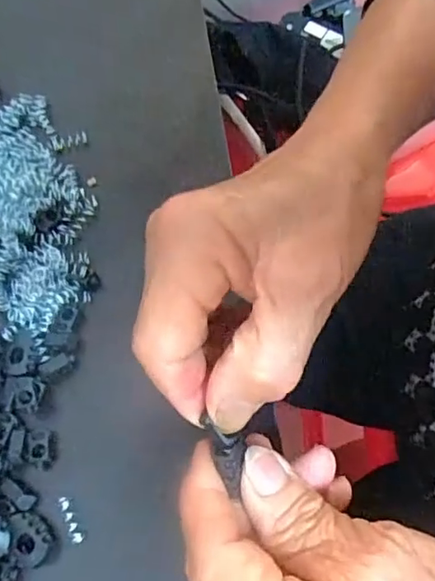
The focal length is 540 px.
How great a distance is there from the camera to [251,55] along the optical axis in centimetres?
50.5

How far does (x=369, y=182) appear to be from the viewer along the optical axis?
179mm

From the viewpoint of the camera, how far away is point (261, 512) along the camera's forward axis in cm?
17.8

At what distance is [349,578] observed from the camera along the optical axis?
0.493 feet

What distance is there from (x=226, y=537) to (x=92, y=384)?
0.120 metres

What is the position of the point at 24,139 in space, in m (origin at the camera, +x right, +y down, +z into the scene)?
(-0.109, -0.085, 0.303)

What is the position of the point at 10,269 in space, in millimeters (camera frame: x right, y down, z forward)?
(-100, -10, 262)

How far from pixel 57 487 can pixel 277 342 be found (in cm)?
13.5

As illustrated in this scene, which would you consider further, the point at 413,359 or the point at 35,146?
the point at 413,359

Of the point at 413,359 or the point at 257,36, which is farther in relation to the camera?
the point at 257,36

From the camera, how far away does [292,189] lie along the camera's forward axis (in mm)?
168

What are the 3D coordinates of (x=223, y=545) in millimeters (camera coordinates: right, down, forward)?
(2, 72, 156)

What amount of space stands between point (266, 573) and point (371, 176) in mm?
126

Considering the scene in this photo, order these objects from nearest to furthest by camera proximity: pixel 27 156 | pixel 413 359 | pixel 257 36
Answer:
1. pixel 27 156
2. pixel 413 359
3. pixel 257 36

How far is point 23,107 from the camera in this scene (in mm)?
313

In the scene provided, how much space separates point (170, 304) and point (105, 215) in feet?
0.448

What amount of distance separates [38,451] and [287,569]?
0.118 meters

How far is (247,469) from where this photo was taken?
0.593 ft

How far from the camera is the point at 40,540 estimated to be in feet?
0.720

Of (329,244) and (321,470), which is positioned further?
(321,470)

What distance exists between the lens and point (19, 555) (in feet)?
0.711

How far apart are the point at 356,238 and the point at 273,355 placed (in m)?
0.046

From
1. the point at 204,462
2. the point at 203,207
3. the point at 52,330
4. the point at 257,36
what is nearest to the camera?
the point at 203,207
